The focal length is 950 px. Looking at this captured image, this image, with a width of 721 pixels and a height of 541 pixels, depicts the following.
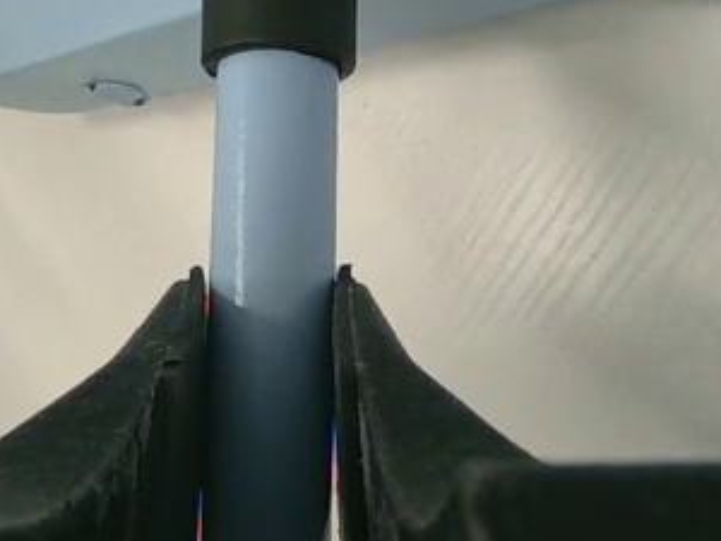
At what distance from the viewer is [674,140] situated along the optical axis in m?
0.210

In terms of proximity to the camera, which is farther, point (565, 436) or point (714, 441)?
point (565, 436)

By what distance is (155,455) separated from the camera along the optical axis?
8.3cm

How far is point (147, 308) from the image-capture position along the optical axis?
33.9 cm

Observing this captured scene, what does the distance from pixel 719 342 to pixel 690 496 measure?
18.7 cm

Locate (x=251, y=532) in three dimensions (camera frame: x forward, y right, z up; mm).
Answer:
(42, -5, -11)

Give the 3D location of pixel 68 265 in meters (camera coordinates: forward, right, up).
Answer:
(0.369, -0.116, 0.002)

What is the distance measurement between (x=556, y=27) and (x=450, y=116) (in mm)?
37

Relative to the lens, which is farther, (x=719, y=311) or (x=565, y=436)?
(x=565, y=436)

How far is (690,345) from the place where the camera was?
0.701 feet

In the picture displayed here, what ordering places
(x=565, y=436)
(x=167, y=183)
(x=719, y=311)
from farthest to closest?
(x=167, y=183), (x=565, y=436), (x=719, y=311)

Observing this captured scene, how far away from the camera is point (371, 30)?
23.5 centimetres

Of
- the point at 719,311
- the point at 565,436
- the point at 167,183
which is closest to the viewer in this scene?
the point at 719,311

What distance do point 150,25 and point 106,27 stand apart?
0.020m

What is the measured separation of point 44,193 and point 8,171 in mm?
30

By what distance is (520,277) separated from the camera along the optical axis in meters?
0.239

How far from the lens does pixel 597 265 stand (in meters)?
0.226

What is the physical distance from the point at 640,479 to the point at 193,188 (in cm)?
29.2

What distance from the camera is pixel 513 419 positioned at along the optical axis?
0.246 m

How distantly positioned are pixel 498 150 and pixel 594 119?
27mm

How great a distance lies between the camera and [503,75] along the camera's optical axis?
0.236 meters

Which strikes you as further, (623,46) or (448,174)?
(448,174)

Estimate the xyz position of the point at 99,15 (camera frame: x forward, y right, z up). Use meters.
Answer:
(0.262, -0.075, 0.073)
